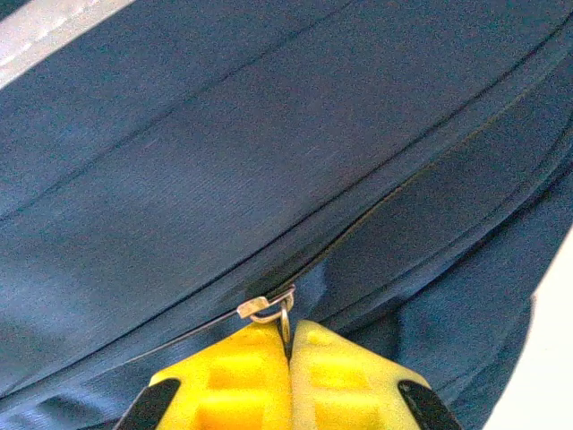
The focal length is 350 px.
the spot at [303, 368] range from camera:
7 cm
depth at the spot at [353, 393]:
6 cm
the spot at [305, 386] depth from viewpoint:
6 cm
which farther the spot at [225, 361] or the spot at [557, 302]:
the spot at [557, 302]
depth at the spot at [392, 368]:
7 cm
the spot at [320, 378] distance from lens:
7 cm
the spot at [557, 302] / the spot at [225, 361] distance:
18 cm
